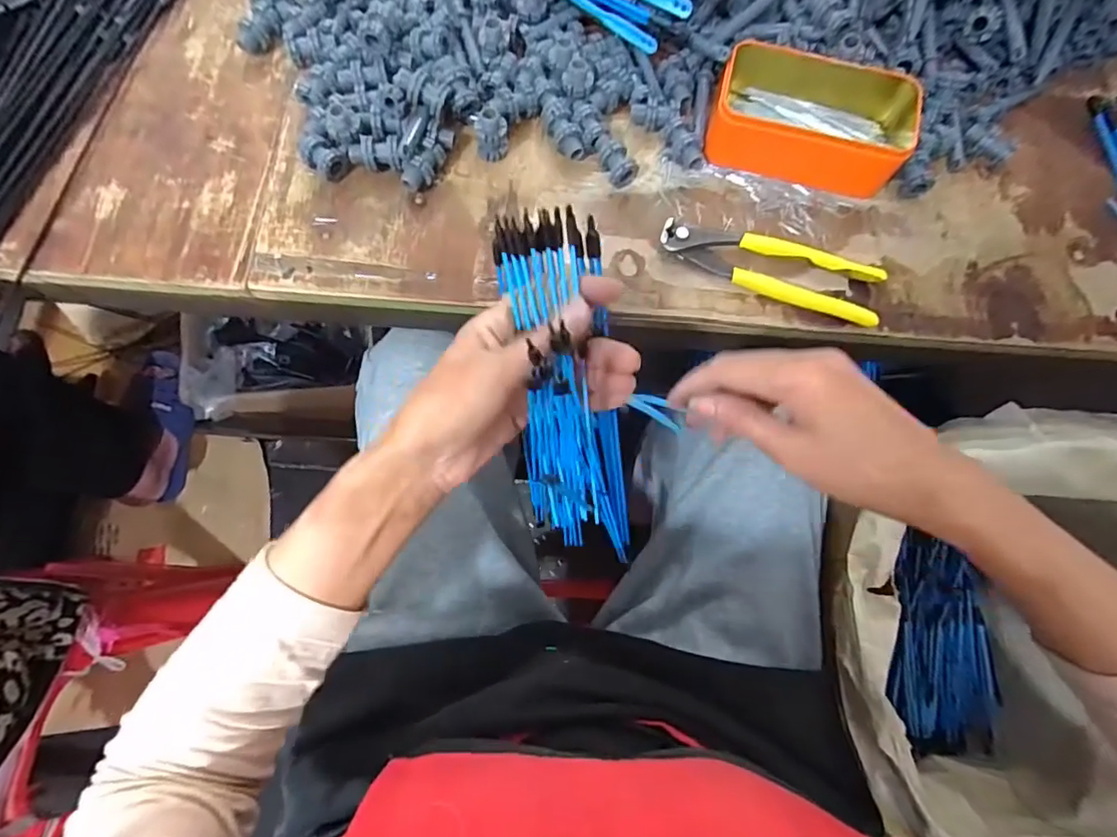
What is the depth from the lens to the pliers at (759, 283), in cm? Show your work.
Opposite edges: (663, 249), (875, 313)
Actual span across the line of sight ≈ 16.6 cm
Apparent span = √((875 - 663)² + (313 - 249)²) = 221 px
Focal length ≈ 540 px
Depth = focal length × actual span / apparent span = 540 × 16.6 / 221 = 40.6 cm
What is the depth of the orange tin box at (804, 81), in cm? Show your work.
Opposite edges: (713, 99), (917, 143)
Actual span across the line of sight ≈ 16.3 cm
Apparent span = √((917 - 713)² + (143 - 99)²) = 209 px
Depth = focal length × actual span / apparent span = 540 × 16.3 / 209 = 42.1 cm
